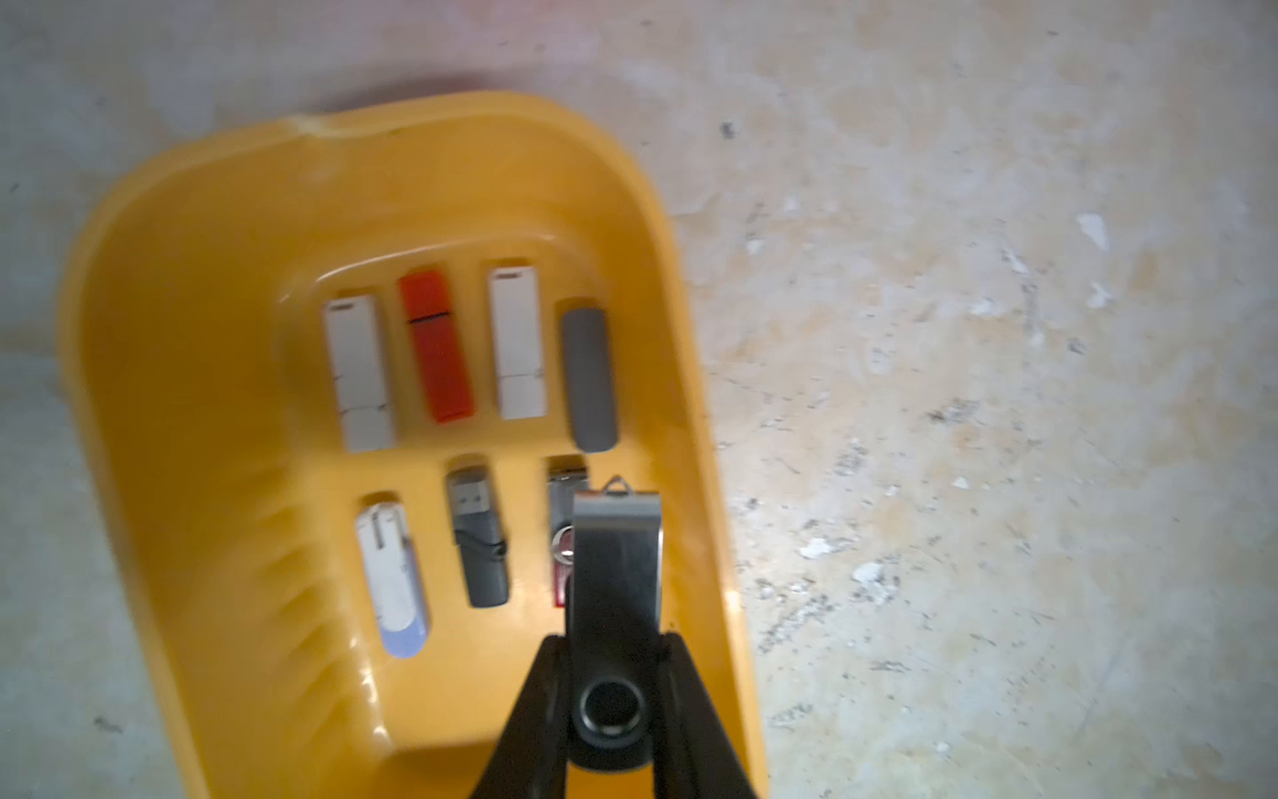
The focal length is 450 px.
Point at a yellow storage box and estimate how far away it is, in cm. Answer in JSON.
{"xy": [193, 360], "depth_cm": 14.8}
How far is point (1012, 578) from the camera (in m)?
0.21
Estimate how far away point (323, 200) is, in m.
0.14
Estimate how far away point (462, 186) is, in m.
0.15
